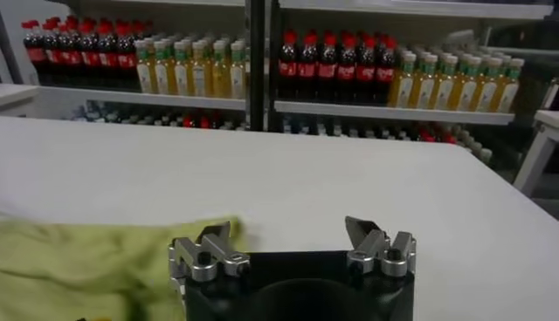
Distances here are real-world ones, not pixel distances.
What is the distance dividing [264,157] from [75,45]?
1.028 meters

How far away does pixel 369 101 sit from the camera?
109.8 centimetres

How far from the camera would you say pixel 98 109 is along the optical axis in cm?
137.7

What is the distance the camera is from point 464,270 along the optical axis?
31.5cm

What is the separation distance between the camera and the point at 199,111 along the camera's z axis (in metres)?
1.284

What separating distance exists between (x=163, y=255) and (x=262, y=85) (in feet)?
2.556

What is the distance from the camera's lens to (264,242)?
0.342 metres

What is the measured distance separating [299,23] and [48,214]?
116.8cm

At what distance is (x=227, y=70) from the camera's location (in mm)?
1088

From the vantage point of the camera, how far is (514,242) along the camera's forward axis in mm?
359

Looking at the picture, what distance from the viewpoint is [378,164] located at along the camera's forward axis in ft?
1.728

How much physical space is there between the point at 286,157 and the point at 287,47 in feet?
2.081

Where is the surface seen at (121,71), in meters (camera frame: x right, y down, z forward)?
(-0.621, -0.359, 1.111)

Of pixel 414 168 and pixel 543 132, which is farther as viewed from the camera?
pixel 543 132

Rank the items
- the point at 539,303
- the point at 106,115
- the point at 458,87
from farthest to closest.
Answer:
the point at 106,115, the point at 458,87, the point at 539,303

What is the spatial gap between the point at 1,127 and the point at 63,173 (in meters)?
0.286

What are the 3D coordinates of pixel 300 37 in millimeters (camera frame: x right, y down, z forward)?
(77, -563, 1280)

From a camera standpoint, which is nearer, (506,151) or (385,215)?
(385,215)

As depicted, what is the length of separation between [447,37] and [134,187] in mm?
1387

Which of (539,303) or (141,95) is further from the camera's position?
(141,95)

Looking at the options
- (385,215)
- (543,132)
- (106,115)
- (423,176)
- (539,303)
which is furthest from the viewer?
(106,115)

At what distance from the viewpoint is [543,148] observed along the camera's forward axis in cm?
90.1

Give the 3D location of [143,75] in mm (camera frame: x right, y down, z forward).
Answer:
(-534, -340, 1106)
